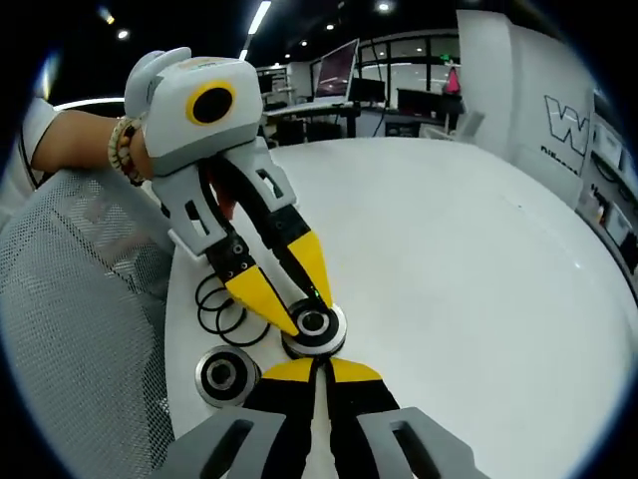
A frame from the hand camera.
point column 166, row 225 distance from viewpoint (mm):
243
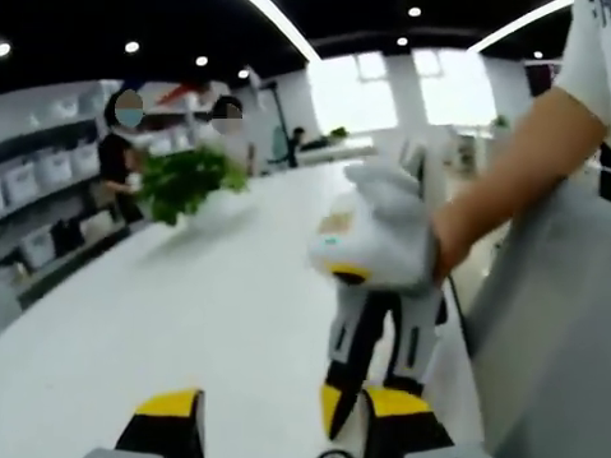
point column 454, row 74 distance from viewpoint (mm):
3831
